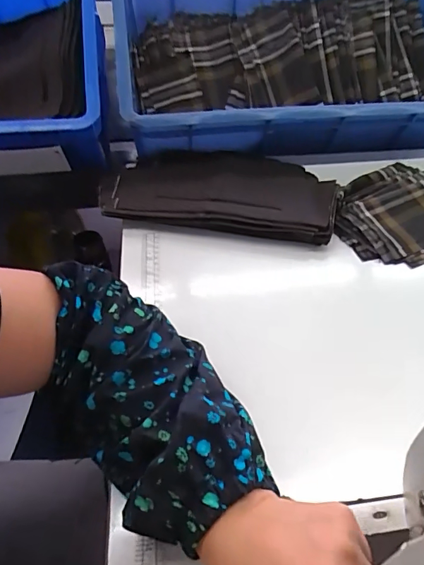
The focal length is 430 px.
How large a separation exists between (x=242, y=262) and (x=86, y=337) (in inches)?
10.64

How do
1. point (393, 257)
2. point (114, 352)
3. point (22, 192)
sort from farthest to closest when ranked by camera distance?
point (22, 192), point (393, 257), point (114, 352)

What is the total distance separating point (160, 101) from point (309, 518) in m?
0.617

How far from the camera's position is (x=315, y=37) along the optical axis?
66.3 centimetres

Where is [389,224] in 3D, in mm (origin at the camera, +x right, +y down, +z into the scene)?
(223, -72, 534)

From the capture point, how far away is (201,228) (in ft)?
1.768

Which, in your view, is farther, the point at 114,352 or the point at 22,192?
the point at 22,192

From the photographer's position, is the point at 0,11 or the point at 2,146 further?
the point at 0,11

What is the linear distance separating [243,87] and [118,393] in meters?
0.544

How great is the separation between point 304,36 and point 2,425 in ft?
2.598

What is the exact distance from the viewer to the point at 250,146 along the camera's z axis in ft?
2.163

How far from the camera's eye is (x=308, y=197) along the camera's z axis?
0.574 m

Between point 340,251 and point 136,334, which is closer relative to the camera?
point 136,334

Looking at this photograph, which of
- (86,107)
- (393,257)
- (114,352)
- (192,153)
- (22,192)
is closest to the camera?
(114,352)

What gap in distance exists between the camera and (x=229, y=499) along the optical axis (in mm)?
248

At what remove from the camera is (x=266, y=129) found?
2.085 ft

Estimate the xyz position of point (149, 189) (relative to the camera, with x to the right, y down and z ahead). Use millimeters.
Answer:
(-80, -121, 582)

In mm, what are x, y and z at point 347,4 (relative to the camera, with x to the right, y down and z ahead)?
(216, -437, 704)

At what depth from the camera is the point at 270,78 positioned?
2.208 ft

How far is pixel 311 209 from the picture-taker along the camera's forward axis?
54.7 centimetres

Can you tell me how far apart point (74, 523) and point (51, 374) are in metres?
0.167

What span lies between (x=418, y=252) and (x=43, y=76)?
1.998ft

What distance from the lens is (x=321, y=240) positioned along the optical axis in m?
0.515
